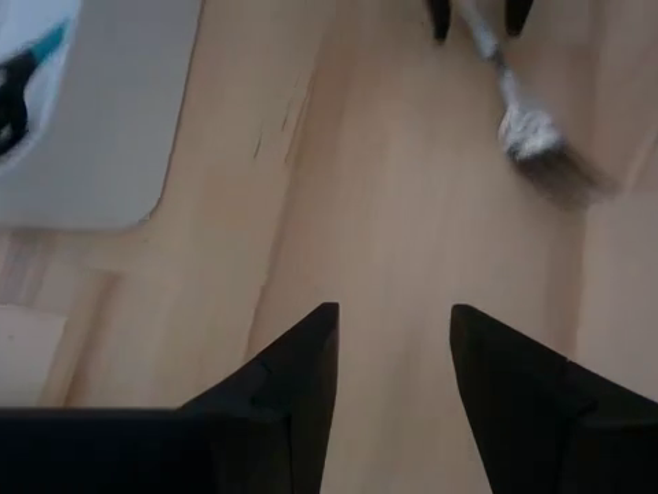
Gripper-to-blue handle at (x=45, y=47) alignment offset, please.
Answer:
16.9 cm left, then 7.6 cm up
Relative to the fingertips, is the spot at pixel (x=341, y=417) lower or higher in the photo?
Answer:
lower
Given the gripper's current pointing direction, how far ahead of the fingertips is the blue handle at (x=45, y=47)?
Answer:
14.6 cm
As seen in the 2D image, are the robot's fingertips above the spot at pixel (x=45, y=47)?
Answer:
no
